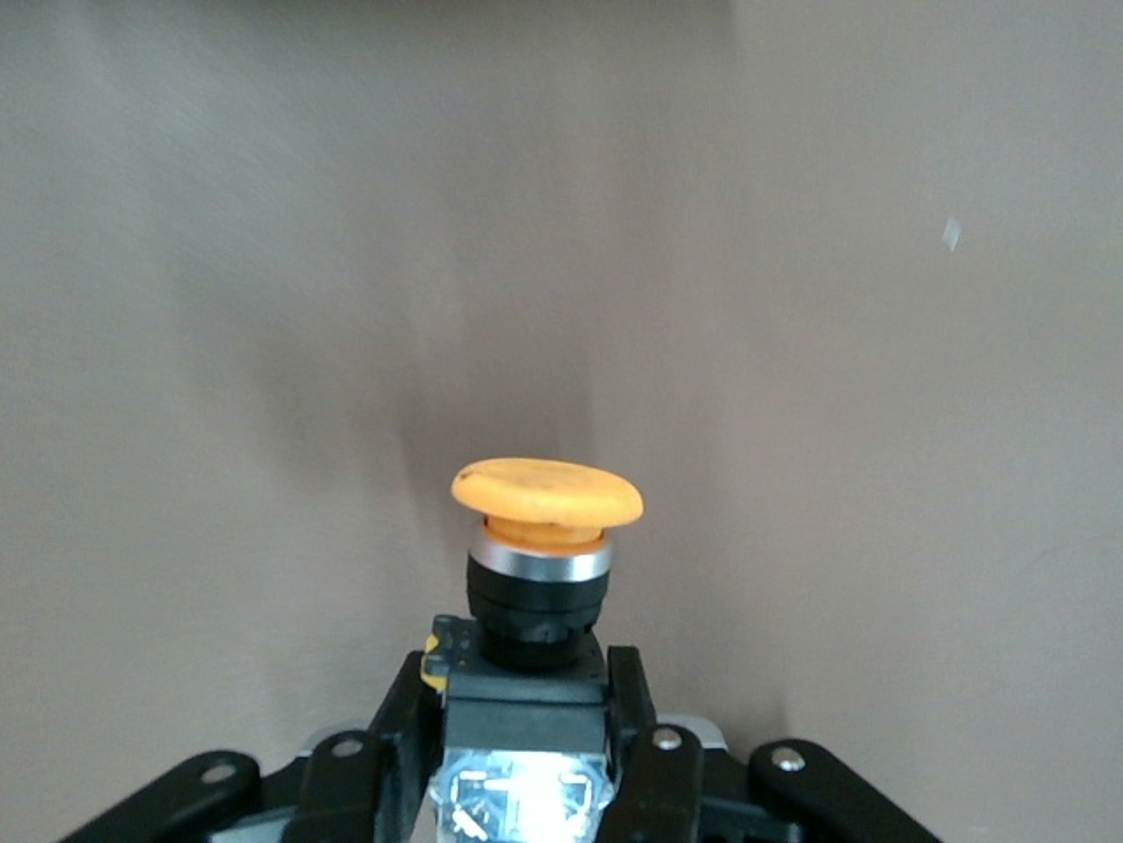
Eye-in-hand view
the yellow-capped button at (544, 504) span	3.6 cm
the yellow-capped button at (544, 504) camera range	12.6 cm
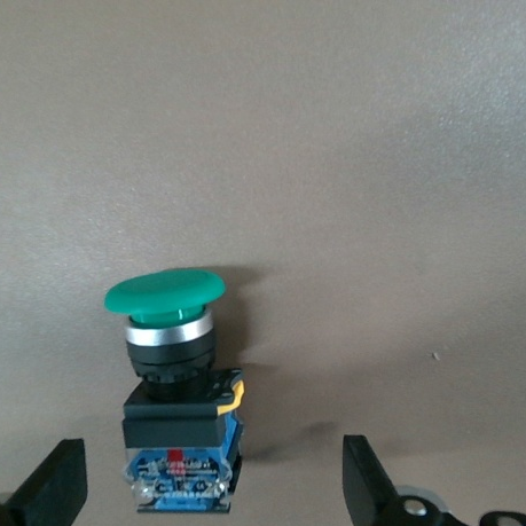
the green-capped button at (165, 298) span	3.8 cm
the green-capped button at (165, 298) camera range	14.0 cm
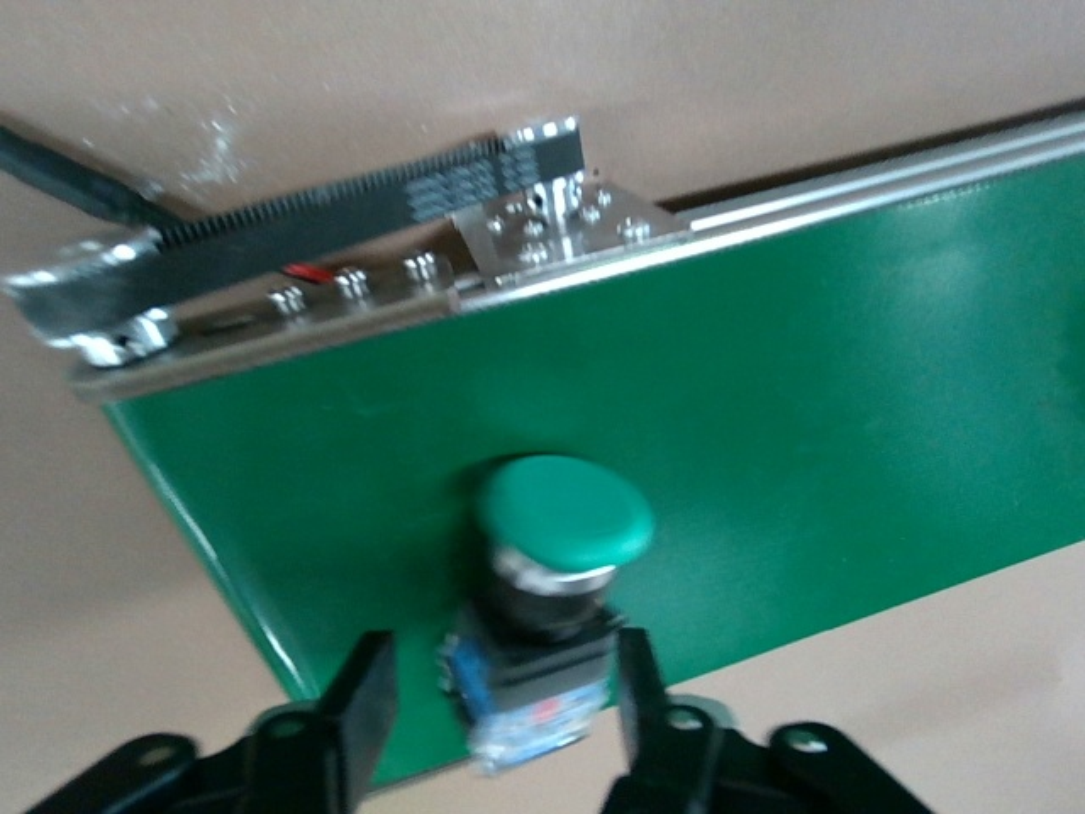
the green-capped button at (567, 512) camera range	15.7 cm
